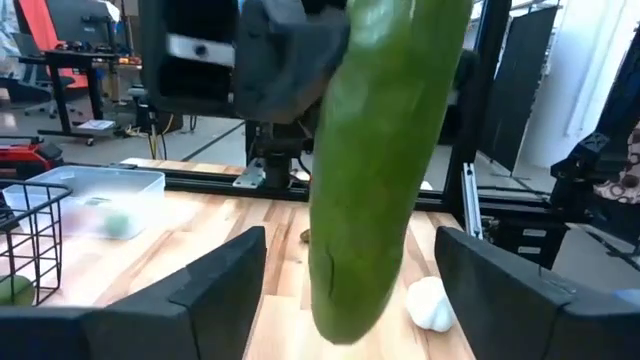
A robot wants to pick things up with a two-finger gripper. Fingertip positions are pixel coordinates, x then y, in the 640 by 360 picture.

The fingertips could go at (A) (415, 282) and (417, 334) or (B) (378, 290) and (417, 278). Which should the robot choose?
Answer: A

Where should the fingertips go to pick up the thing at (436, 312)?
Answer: [[404, 288], [447, 334]]

